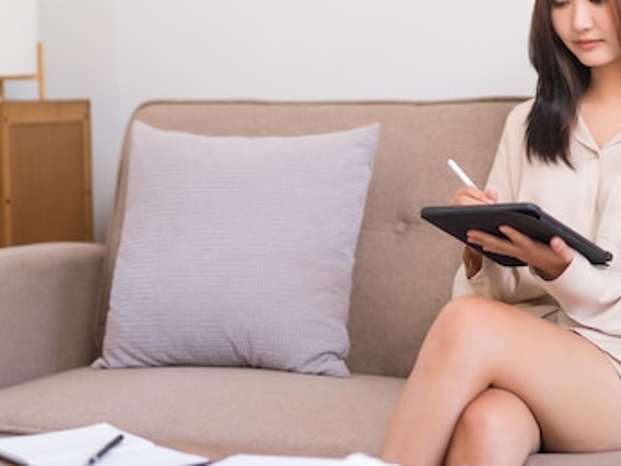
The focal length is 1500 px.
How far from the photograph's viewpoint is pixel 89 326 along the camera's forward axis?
2.89m

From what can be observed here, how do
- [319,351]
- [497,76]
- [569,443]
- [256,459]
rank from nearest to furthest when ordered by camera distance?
[256,459] < [569,443] < [319,351] < [497,76]

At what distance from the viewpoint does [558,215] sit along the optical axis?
2.37 metres

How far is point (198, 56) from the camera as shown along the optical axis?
11.2ft

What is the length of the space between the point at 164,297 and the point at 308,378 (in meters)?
0.31

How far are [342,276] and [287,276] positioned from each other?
10cm

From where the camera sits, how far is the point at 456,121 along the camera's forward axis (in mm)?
2740

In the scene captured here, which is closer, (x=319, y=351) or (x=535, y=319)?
(x=535, y=319)

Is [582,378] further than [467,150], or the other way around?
[467,150]

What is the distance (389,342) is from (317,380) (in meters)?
0.22

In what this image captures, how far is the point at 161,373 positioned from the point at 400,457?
0.70m

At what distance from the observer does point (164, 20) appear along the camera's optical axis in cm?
342

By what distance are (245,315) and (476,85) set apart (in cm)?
80

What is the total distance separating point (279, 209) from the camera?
2656mm

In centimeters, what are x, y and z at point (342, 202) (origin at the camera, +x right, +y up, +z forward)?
(6, 5, 267)

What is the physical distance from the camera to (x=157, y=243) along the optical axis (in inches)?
107

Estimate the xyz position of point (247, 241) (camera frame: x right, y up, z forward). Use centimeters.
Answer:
(-11, -2, 265)

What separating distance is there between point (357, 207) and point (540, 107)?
408mm

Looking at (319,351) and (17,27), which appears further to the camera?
(17,27)

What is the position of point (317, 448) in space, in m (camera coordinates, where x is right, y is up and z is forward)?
(0.01, -0.31, 2.17)

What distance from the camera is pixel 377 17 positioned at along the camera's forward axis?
10.5 ft

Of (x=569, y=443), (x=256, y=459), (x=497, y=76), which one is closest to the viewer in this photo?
(x=256, y=459)

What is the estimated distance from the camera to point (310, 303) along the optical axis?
103 inches
